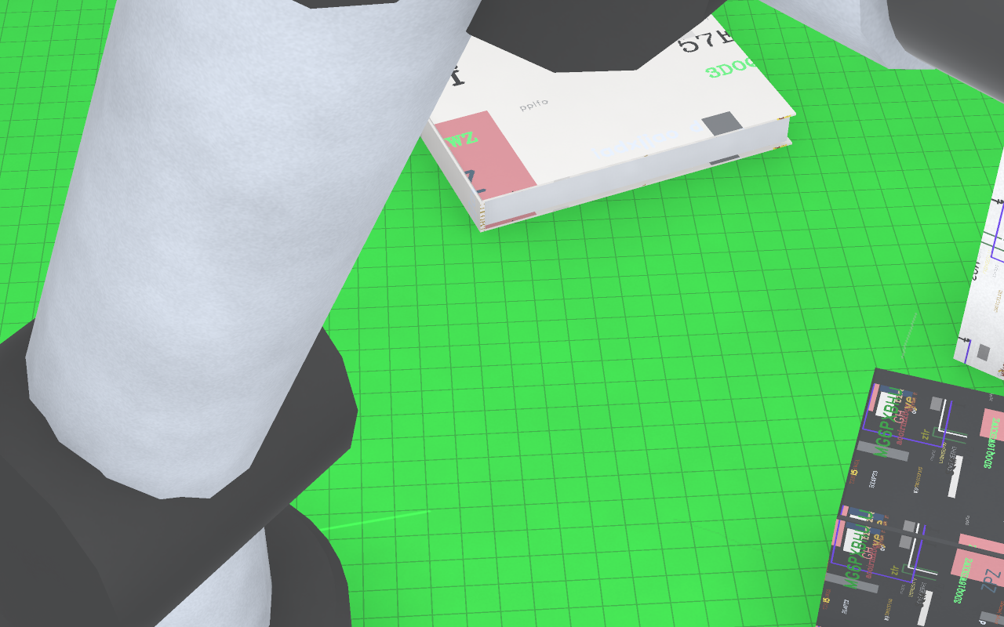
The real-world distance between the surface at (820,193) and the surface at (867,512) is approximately 9.6 inches.
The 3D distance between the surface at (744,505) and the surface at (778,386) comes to 2.3 inches.
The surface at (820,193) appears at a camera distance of 30.4 inches.
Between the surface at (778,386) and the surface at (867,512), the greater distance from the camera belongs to the surface at (778,386).
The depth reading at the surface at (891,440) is 22.6 inches.
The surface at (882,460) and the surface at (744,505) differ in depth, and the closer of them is the surface at (882,460).
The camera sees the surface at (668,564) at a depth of 25.1 inches.
